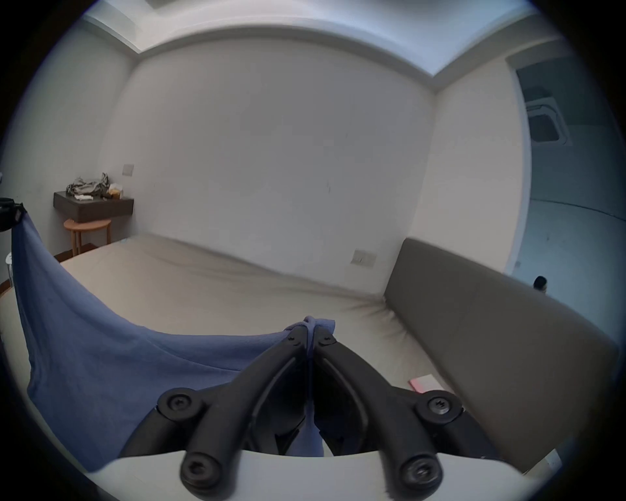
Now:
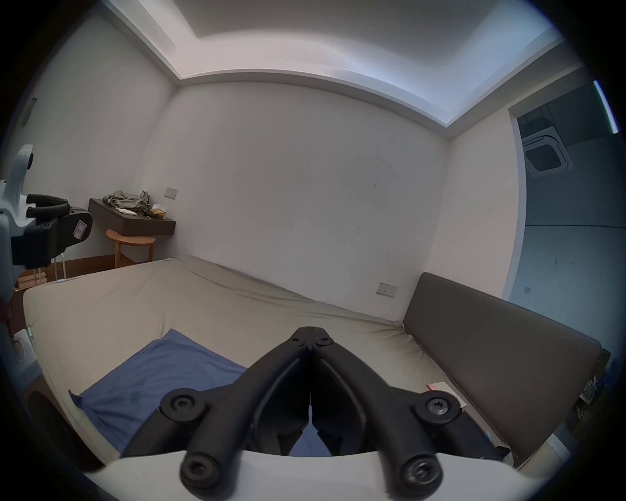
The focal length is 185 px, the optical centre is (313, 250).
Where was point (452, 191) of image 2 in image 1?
[440, 147]
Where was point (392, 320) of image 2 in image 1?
[370, 293]
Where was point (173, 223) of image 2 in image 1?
[131, 201]
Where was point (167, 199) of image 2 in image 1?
[124, 177]
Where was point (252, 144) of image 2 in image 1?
[206, 104]
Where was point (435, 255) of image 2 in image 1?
[420, 218]
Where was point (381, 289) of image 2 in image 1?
[357, 257]
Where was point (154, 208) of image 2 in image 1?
[110, 189]
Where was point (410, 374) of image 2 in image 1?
[388, 365]
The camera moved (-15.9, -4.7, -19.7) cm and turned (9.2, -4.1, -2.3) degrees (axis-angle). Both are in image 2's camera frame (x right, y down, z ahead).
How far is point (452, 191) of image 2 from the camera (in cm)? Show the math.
Same point in image 1: (440, 147)
Lens distortion: too large to triangulate
Depth by eye ≈ 124.7 cm
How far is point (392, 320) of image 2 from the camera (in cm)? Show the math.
Same point in image 1: (370, 293)
Lens distortion: too large to triangulate
Depth by eye ≈ 147.1 cm
